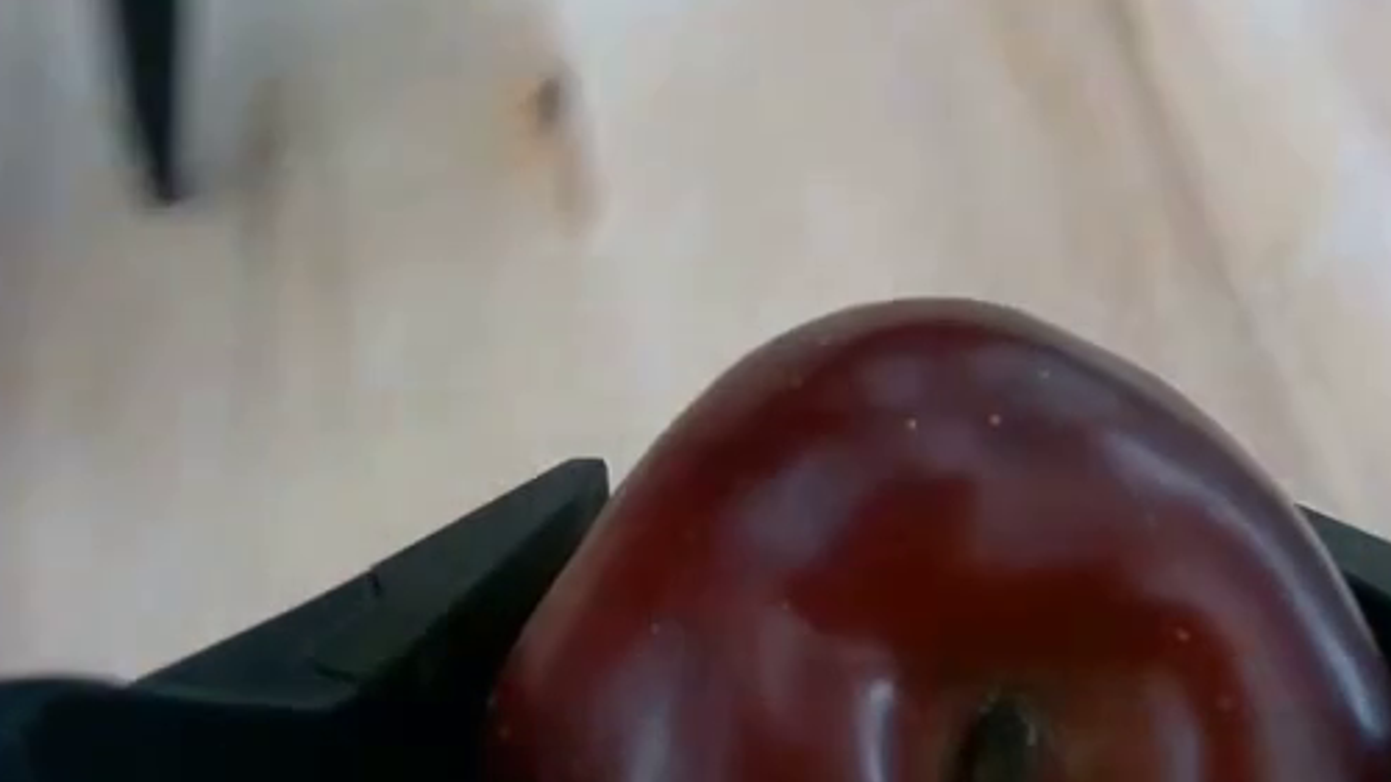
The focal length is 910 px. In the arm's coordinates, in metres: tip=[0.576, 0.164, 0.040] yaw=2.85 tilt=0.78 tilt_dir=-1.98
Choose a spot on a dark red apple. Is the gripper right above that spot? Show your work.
Dark red apple: at (958, 583)
Going straight down, the gripper lands at: (889, 501)
Error right in the picture ≈ -0.006 m (measured in the arm's xy plane; from this camera angle, the point appears right of the landing spot)
Error up in the picture ≈ -0.016 m
Picture right, in the arm's axes = (cos(yaw), sin(yaw)) = (cos(2.85), sin(2.85)) = (-0.958, 0.287)
Picture up, in the arm's axes = (-sin(yaw), cos(yaw)) = (-0.287, -0.958)
Move = error right * picture right + error up * picture up = -0.006 * (-0.958, 0.287) + (-0.016) * (-0.287, -0.958) = (0.010, 0.014) m
Goal = tip + move = (0.576, 0.164) + (0.010, 0.014) = (0.586, 0.178) m
Distance to move = sqrt(0.010^2 + 0.014^2) = 0.017 m
Lined up (within 0.02 m)? 0.017 < 0.02, so yes
